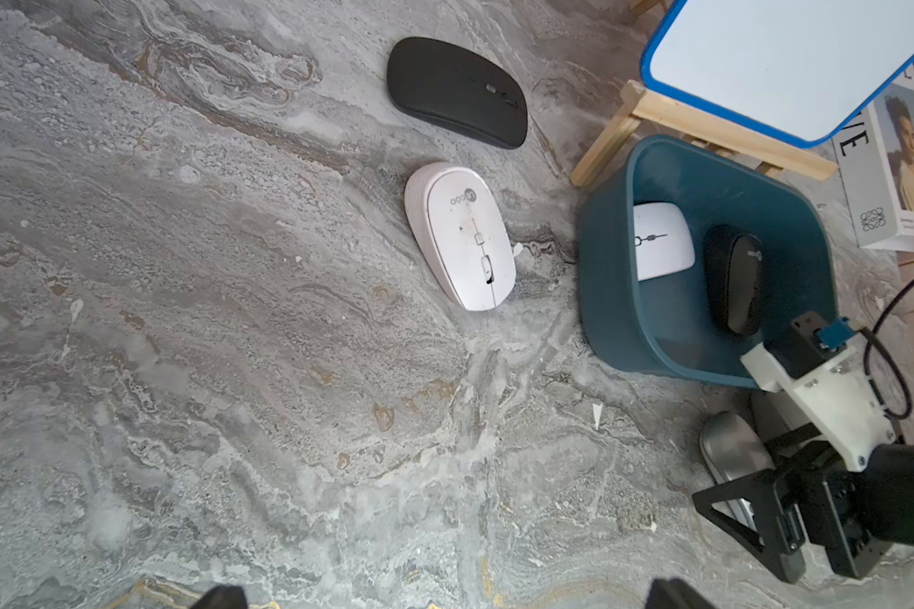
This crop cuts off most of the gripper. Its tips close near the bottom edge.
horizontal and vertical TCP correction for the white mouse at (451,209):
right: 0 centimeters; up: 3 centimeters
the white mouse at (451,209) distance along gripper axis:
22 centimeters
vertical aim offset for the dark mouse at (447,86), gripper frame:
up: 10 centimeters
